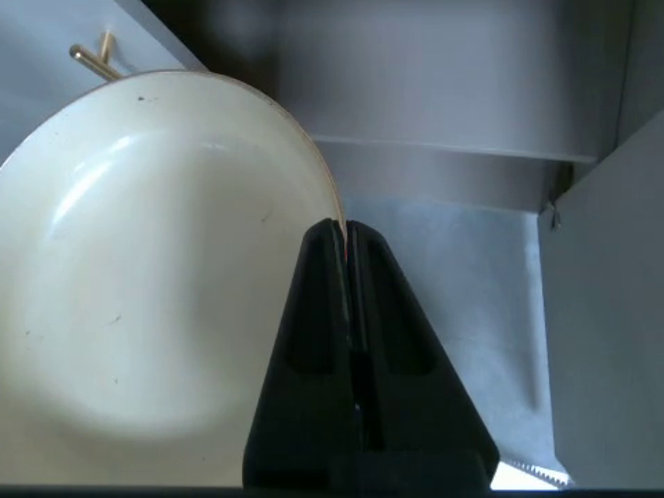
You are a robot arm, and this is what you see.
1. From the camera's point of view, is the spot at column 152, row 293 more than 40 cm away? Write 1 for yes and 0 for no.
0
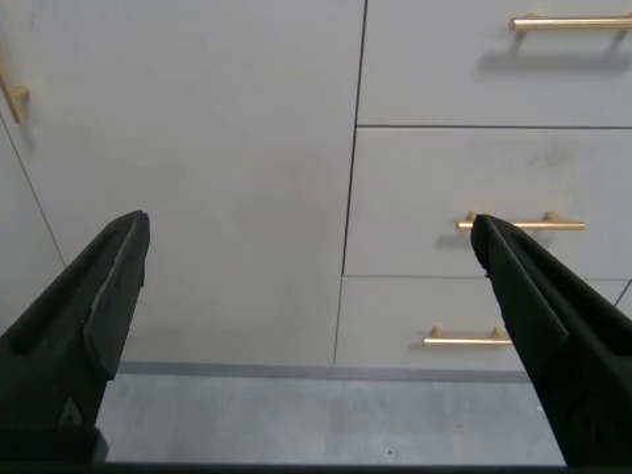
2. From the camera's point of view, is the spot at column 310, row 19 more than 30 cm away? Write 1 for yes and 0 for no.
1
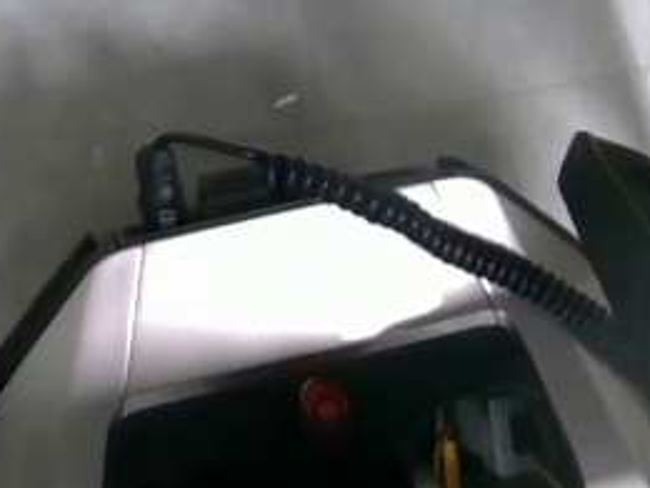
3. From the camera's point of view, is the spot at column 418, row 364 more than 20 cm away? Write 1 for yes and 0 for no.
1
